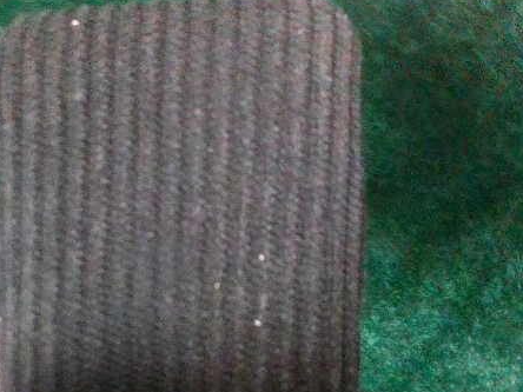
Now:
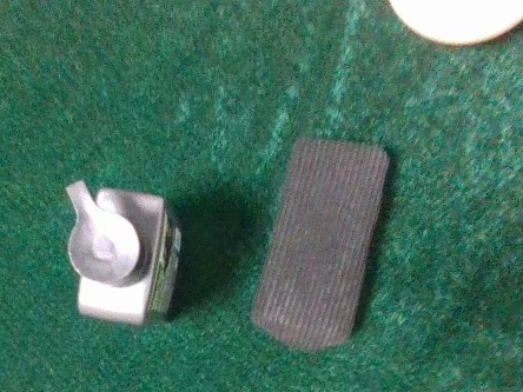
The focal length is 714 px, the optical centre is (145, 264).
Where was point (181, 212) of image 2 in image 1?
hidden
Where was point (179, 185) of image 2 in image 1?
hidden
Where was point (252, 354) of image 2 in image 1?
hidden
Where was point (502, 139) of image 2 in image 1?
out of view
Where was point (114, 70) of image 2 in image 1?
out of view
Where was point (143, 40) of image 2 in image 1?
out of view
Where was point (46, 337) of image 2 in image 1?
out of view
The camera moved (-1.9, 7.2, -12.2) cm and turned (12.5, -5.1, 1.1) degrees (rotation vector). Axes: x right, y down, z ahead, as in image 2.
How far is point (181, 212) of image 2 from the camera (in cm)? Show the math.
In image 1: hidden, so can't triangulate
Depth ≈ 44.8 cm
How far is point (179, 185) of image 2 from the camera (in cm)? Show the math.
In image 1: hidden, so can't triangulate
Depth ≈ 45.0 cm
